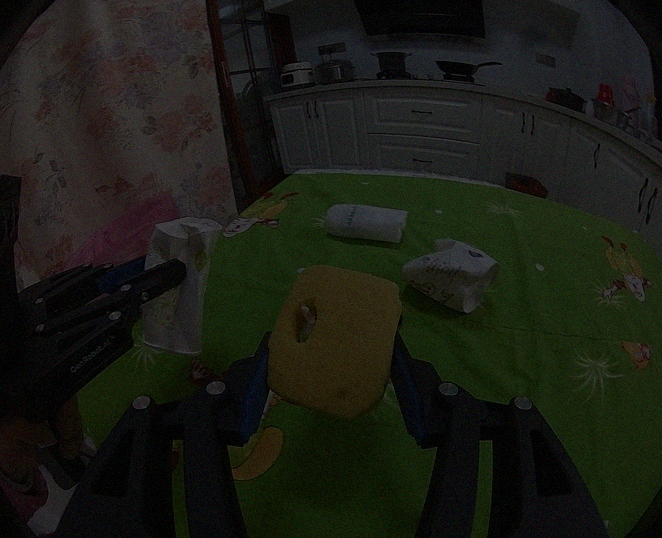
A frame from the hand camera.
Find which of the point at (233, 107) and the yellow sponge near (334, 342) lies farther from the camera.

The point at (233, 107) lies farther out.

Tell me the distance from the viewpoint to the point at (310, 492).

119 millimeters.

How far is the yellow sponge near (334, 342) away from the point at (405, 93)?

Around 1651 millimeters, point to point.

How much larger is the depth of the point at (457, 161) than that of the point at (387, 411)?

The point at (457, 161) is farther by 1237 millimeters.

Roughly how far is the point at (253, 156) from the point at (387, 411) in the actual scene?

That's roughly 2182 millimeters.

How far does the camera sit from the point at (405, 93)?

It's 1259 millimeters away.

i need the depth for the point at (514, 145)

Looks like 1126 millimeters.

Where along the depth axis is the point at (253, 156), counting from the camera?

The depth is 1954 millimeters.

